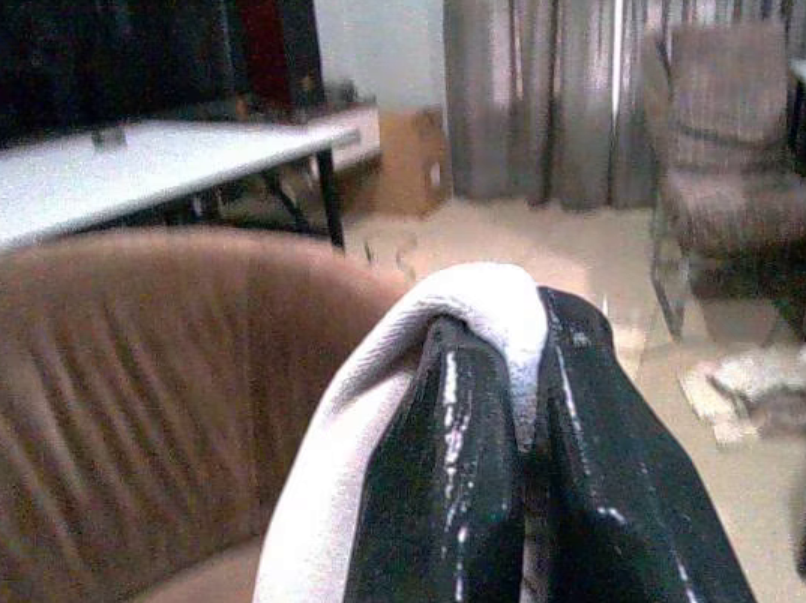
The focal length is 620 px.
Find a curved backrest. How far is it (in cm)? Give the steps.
Position in the image: (153, 368)
Opposite edges: (186, 231), (186, 566)
Span in the image = 566 - 231 = 335 px
True span ~ 38.0 cm
Distance from the camera = focal length * true span / span in the image = 620 * 38.0 / 335 = 70.3 cm
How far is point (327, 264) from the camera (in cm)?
72.5
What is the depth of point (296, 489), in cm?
10.9
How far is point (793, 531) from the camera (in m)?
1.104
